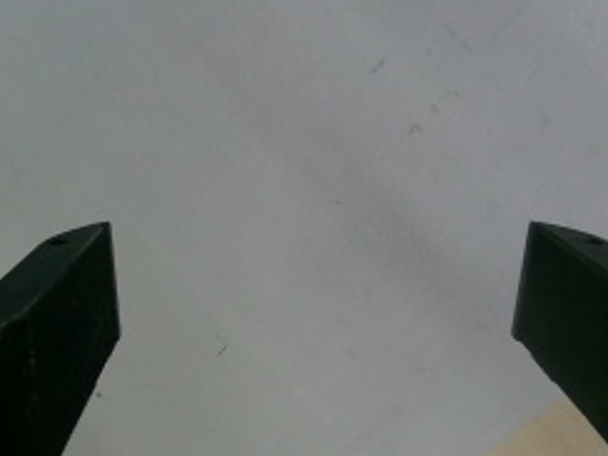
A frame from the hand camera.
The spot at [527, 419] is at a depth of 8.6 inches.
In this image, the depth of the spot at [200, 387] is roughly 8.9 inches.
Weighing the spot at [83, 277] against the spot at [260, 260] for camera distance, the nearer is the spot at [83, 277].
